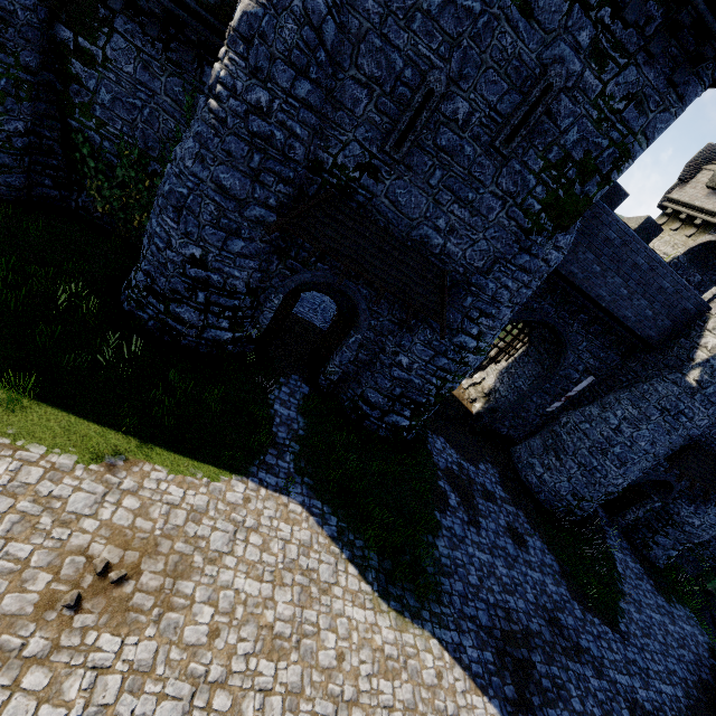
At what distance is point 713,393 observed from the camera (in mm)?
14547

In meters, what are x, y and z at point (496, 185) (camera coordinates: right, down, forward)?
(3.88, -4.85, 10.05)

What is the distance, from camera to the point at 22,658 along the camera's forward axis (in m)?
5.21

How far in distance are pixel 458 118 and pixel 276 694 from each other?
13154mm

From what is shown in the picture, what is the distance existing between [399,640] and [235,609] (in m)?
4.19

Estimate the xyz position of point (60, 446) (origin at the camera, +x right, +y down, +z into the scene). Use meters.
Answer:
(-6.13, 1.83, 7.38)

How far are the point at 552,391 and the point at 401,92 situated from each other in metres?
16.2

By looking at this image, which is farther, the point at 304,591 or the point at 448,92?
the point at 448,92

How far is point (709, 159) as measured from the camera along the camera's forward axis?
1833 cm

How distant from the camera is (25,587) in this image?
570 cm

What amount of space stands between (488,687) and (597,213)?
15.4 m

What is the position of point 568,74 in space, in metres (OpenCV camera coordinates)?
(5.08, -6.83, 8.62)

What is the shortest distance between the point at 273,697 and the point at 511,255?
482 inches

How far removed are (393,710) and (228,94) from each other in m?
14.0

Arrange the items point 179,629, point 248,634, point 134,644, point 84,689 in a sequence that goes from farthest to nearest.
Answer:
1. point 248,634
2. point 179,629
3. point 134,644
4. point 84,689

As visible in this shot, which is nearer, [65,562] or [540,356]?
[65,562]

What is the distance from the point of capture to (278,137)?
28.8 feet

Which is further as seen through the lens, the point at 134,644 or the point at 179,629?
the point at 179,629

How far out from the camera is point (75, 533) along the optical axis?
6.54 metres

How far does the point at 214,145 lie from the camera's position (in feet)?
28.6

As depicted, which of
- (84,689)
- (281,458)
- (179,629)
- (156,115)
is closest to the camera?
(84,689)

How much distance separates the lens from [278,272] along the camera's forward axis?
452 inches

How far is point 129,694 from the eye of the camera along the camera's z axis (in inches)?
218
